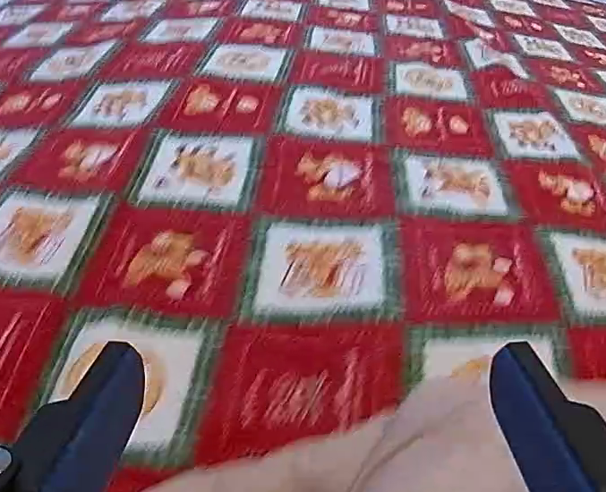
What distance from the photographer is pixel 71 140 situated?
397 millimetres

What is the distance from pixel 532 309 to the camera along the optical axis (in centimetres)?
29.1

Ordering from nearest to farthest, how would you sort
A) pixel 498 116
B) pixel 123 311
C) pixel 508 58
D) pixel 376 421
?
pixel 376 421, pixel 123 311, pixel 498 116, pixel 508 58

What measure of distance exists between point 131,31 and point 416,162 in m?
0.373

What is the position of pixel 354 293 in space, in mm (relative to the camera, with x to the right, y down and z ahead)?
(28, 26, 298)

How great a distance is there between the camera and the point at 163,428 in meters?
0.233

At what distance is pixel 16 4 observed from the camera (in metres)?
0.672

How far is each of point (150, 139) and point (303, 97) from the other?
13.9cm

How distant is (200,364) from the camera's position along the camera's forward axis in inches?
10.23

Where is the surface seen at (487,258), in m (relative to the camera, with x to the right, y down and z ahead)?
(0.111, 0.009, 0.320)

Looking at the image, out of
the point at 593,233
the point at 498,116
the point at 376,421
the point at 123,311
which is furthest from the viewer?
the point at 498,116

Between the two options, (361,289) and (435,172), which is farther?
(435,172)

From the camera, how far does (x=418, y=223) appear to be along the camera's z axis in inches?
13.53

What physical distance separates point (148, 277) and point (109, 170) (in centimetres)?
11.0

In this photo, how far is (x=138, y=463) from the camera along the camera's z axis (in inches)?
8.62

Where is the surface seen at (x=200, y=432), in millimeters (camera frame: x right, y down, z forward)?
(-45, 83, 233)

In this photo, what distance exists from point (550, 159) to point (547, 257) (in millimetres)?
126

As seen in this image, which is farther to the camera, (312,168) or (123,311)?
(312,168)

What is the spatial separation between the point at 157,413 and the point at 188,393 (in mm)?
18

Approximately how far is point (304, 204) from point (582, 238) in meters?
0.188

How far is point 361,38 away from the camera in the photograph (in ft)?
1.921

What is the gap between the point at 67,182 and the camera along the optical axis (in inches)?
13.97

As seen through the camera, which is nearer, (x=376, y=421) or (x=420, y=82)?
(x=376, y=421)
